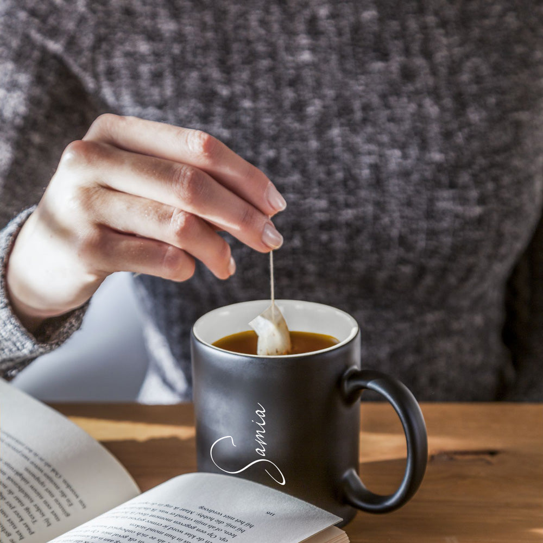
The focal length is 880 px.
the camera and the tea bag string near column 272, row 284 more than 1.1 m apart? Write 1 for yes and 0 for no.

0

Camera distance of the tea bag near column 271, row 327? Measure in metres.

0.45

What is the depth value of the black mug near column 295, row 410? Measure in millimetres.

416

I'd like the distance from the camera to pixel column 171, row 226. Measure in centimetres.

44

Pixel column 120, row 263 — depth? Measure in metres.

0.45

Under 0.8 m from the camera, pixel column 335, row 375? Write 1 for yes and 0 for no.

1

